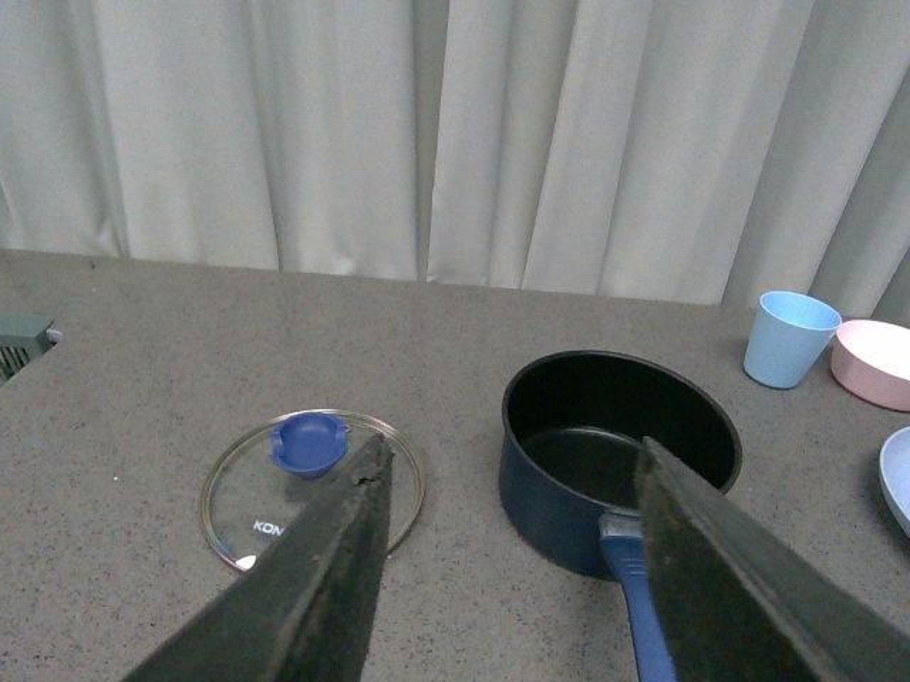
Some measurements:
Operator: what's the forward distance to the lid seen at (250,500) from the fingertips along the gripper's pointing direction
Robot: 9.1 inches from the fingertips.
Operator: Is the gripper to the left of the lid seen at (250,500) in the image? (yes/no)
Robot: no
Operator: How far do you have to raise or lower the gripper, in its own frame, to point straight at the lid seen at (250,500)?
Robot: You'd move 9.5 inches down.
